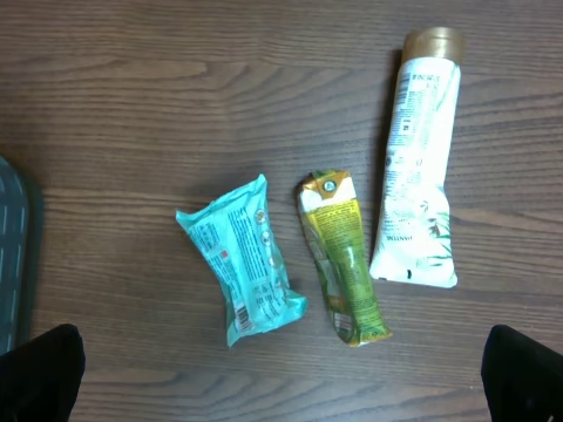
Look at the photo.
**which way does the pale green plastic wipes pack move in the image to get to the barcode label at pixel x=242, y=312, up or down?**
down

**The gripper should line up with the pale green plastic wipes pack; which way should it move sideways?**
left

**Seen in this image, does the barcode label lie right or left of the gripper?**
left

